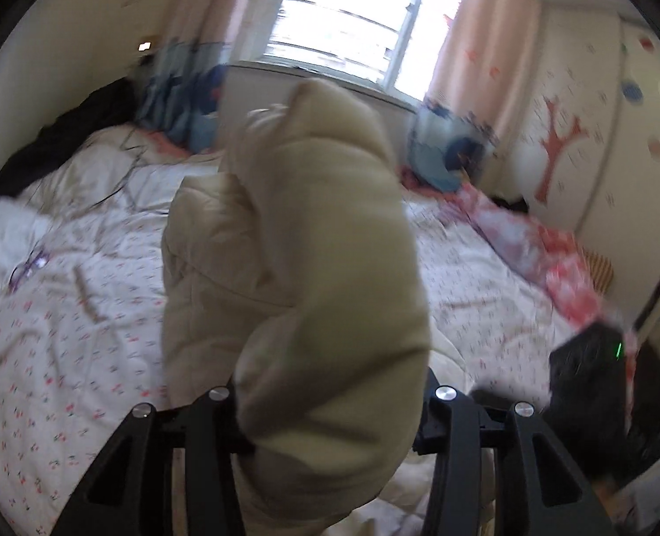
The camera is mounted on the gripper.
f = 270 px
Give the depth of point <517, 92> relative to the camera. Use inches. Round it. It's about 39 inches away.
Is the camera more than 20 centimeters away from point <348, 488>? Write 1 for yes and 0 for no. 0
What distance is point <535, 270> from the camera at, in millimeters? Depth: 709 millimeters.
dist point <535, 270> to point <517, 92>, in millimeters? It comes to 1100 millimeters.
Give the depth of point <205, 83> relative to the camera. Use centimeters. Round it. Point <205, 83> sits about 74 centimeters away.
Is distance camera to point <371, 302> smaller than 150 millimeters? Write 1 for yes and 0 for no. 1
